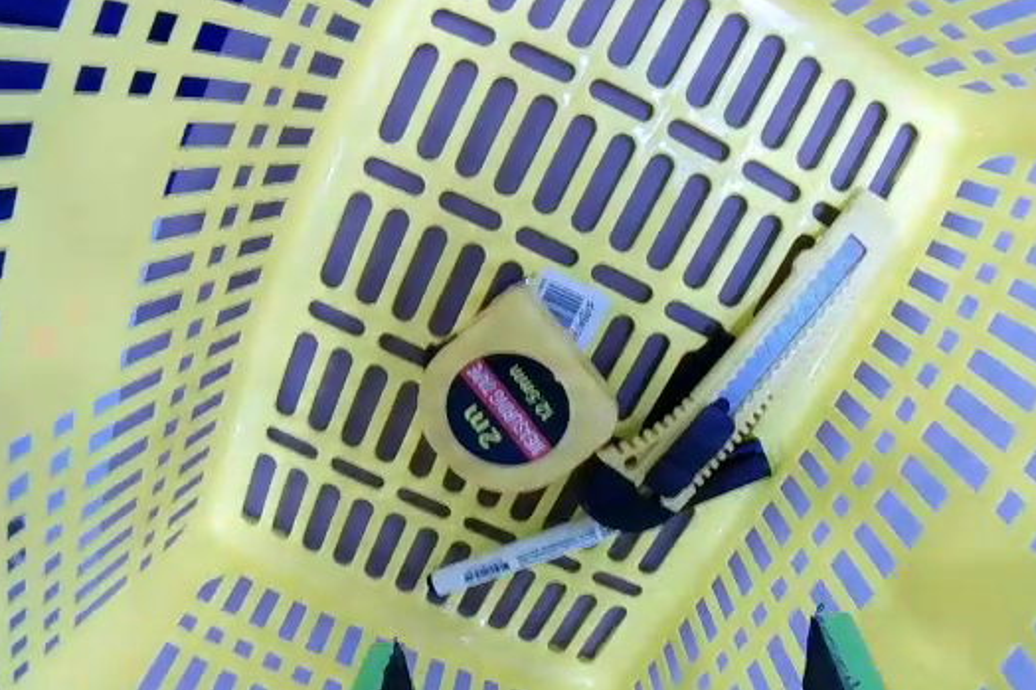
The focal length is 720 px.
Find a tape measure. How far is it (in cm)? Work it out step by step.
Pixel: (517, 406)
Opposite edges: (456, 336), (567, 473)
Size in pixels = sqrt((567 - 456)^2 + (473 - 336)^2) = 176 px
Real size ≈ 5.7 cm
Distance from the camera = focal length * real size / size in pixels = 720 * 5.7 / 176 = 23.3 cm
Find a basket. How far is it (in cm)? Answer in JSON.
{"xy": [236, 174], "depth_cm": 17.0}
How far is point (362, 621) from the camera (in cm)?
27.9
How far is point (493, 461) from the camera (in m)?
0.23
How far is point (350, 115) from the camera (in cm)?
20.9
